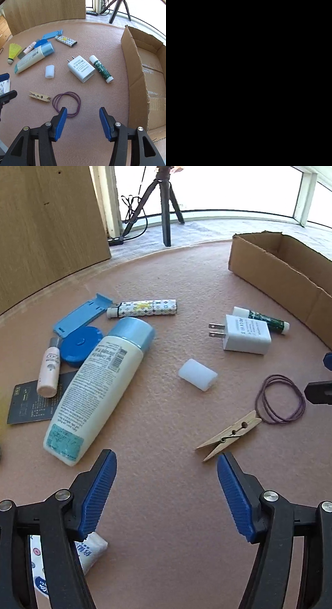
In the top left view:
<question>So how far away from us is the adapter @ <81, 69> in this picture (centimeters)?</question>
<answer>The adapter @ <81, 69> is at a depth of 14.8 cm.</answer>
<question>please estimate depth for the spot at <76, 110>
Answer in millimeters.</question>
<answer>The distance from the camera to the spot at <76, 110> is 143 mm.</answer>
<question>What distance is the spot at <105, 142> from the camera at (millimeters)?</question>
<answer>The spot at <105, 142> is at a depth of 115 mm.</answer>
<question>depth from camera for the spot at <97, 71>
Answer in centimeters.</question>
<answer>Seen from the camera, the spot at <97, 71> lies at a depth of 17.0 cm.</answer>
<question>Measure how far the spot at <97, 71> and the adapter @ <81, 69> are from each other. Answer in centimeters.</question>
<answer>The Euclidean distance from the spot at <97, 71> to the adapter @ <81, 69> measures 4.0 cm.</answer>
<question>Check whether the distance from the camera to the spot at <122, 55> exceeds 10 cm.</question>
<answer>Yes.</answer>
